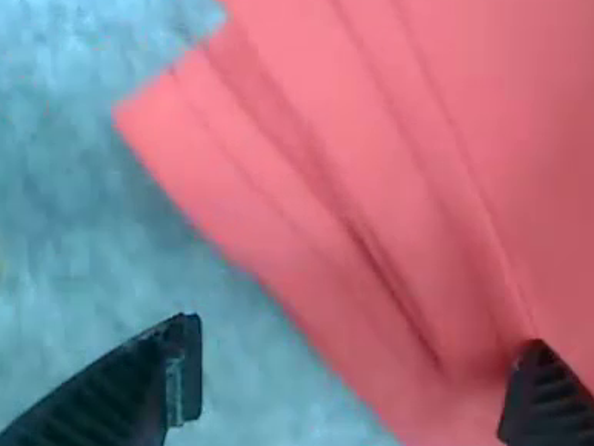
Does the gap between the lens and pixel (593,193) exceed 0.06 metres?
yes
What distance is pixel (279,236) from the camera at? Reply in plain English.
Pixel (279,236) appears at a camera distance of 0.120 metres.
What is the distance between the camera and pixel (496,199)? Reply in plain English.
The photo places pixel (496,199) at a depth of 0.115 metres.
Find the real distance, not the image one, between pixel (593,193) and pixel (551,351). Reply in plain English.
The actual distance between pixel (593,193) and pixel (551,351) is close to 0.030 metres.
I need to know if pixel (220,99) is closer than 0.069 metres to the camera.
no
